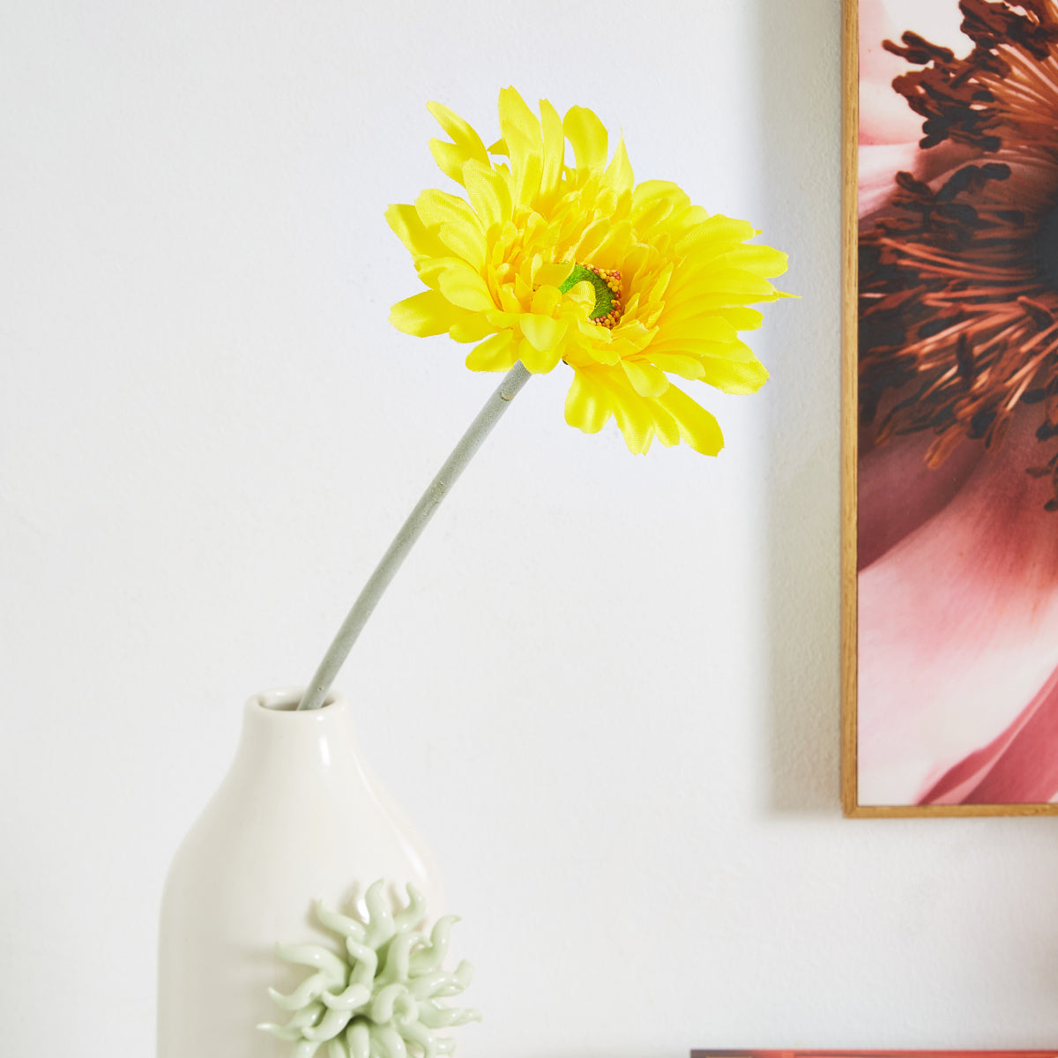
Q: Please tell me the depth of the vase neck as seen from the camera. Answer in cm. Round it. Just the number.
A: 46
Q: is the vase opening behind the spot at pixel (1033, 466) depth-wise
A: No.
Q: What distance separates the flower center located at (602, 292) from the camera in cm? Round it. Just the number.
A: 43
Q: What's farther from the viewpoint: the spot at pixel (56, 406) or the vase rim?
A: spot at pixel (56, 406)
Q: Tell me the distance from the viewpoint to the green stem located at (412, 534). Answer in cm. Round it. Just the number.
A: 44
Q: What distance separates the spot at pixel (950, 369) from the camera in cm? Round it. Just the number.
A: 60
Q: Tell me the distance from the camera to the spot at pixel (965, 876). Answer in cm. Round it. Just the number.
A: 63
